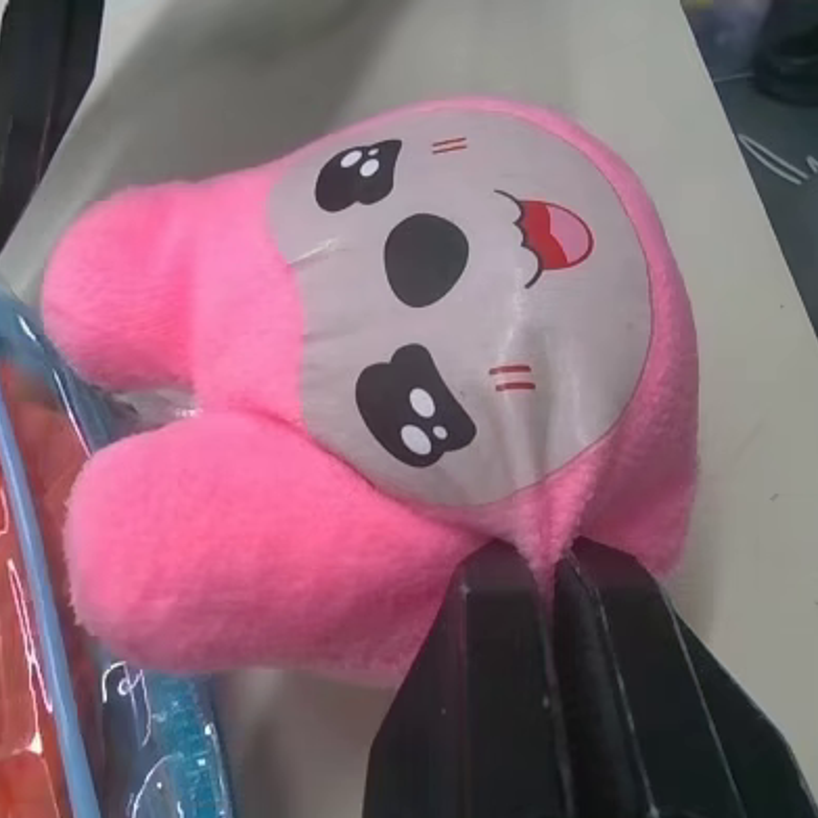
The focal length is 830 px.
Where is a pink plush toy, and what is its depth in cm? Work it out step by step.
Location: (419, 319)
Opposite edges: (75, 491), (688, 308)
Span in pixels = √((688 - 75)² + (491 - 308)²) = 640 px
True span ≈ 7.8 cm
Depth = focal length × true span / span in pixels = 830 × 7.8 / 640 = 10.1 cm
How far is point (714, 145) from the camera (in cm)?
21.8
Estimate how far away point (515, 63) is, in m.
0.238
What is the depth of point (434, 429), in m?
0.093
